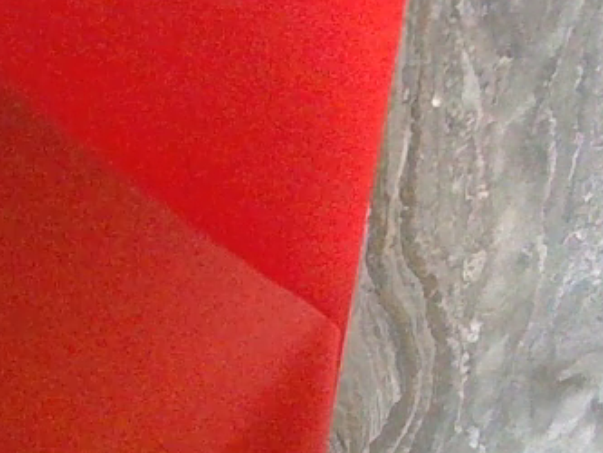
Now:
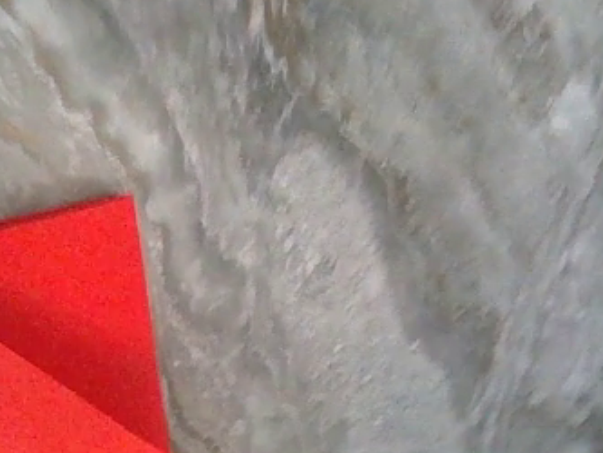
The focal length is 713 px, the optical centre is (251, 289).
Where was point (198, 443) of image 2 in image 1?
[418, 280]
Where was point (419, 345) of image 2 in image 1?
out of view
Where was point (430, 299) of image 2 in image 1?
out of view
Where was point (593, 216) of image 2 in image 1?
out of view
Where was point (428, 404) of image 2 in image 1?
out of view
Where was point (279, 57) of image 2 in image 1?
out of view
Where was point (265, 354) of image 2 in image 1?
[555, 130]
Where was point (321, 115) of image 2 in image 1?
out of view
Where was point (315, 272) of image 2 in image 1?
out of view
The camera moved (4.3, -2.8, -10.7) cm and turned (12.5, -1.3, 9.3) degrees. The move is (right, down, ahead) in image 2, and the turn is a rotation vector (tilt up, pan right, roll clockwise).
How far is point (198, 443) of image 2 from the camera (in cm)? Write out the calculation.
Same point in image 1: (418, 280)
Lens distortion: small
With the camera's turn undone = (418, 280) rotated by (-12.5, 1.3, -9.3) degrees = (447, 408)
Parallax in x = 447 - 198 = 249 px
Pixels from centre = 447 - 251 = 196 px
Depth = (focal length * move right - pixels from centre * move ahead) / parallax = (713 * 4.3 - 196 * (-10.7)) / 249 = (3065.9 - (-2097.2)) / 249 = 5163.1 / 249 = 20.7 cm
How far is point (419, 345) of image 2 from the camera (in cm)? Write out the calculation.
Same point in image 1: out of view, so can't triangulate
Depth: about 27.7 cm
